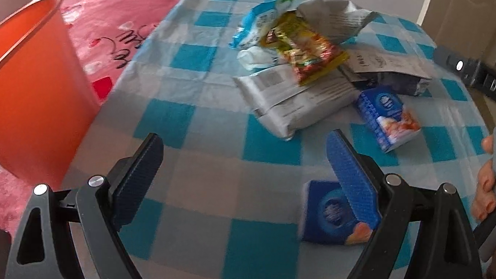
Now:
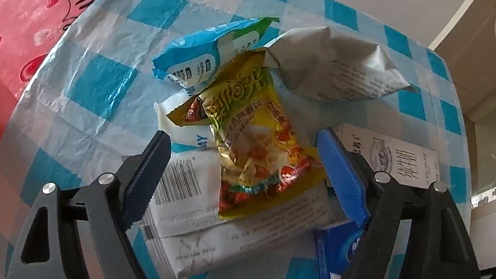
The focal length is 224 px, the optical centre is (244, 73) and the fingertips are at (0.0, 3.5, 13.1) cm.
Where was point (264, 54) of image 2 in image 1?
[294, 12]
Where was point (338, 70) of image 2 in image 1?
[333, 19]
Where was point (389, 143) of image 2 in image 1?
[380, 55]
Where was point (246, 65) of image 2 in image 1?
[288, 17]
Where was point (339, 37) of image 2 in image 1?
[328, 0]
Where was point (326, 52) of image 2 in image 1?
[324, 9]
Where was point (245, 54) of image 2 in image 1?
[286, 13]
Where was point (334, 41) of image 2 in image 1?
[326, 3]
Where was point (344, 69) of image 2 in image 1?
[336, 17]
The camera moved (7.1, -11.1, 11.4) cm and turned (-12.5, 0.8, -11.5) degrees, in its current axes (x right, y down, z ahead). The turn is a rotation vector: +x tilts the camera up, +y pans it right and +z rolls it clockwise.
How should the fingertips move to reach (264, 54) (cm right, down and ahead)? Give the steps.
Same point in image 1: (294, 12)
Lens distortion: small
Without the rotation = (294, 12) rotated by (12.5, -0.8, 11.5) degrees = (312, -32)
Disparity in y = -32 − 54 = -86 px
Pixels from centre = -32 − 73 = -105 px
Depth = (focal length × move down − pixels from centre × move ahead) ÷ disparity = (224 × (-11.1) − (-105) × 11.4) ÷ (-86) = (-2486.4 − (-1197)) ÷ (-86) = -1289.4 ÷ (-86) = 15.0 cm
Right of the camera = (x − centre x) × depth ÷ focal length = (264 − 244) × 15.0 ÷ 224 = 1.3 cm
Down from the camera = (y − centre y) × depth ÷ focal length = (54 − 73) × 15.0 ÷ 224 = -1.3 cm
From the fingertips = (right, down, depth) − fingertips = (1.3, -1.3, 15.0) − (0.0, 3.5, 13.1) = (1.3, -4.8, 1.9) cm
If I closed now, would that point be between the fingertips? no
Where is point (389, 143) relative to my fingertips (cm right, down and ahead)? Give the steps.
Same point in image 1: (380, 55)
Lens distortion: too large to triangulate
Estimated depth ≈ 16.3 cm
Right of the camera ≈ 13.0 cm
Down from the camera ≈ 6.3 cm
From the fingertips = (right, down, depth) − fingertips = (13.0, 6.3, 16.3) − (0.0, 3.5, 13.1) = (13.0, 2.8, 3.2) cm
If I closed now, would that point be between the fingertips? no
